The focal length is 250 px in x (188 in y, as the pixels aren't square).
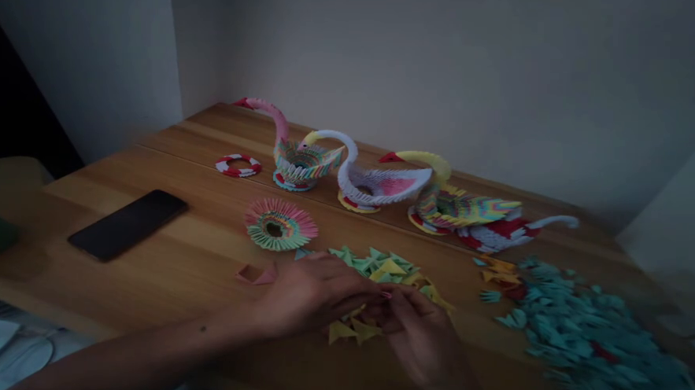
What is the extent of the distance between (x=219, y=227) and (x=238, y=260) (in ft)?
0.281

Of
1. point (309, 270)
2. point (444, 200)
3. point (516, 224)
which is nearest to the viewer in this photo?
point (309, 270)

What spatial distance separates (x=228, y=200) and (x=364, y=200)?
0.873 ft

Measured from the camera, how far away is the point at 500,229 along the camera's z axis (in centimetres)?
56.4

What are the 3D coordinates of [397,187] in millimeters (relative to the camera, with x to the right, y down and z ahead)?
(95, -20, 548)

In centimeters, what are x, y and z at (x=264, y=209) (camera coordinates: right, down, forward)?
(-13.7, 3.3, 40.0)

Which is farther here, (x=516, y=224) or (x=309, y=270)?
(x=516, y=224)

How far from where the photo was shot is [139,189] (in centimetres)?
37.0

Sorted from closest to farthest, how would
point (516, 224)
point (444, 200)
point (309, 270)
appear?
point (309, 270), point (516, 224), point (444, 200)

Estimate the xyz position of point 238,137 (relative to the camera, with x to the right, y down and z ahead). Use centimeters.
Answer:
(-30.8, -22.2, 65.5)

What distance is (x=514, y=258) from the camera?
614 millimetres

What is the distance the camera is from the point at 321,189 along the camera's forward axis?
566 millimetres

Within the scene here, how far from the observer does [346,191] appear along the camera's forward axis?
502 millimetres

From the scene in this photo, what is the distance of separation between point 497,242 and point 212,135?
0.733 m

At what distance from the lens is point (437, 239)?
1.945ft

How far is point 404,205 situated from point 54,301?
0.636 meters

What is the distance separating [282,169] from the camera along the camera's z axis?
1.550ft

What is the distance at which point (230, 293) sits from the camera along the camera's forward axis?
0.311 meters

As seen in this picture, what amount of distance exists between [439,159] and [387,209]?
19.6 cm

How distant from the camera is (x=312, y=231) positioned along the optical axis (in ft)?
1.301

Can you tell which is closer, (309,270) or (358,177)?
(309,270)

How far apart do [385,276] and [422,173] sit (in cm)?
24.8
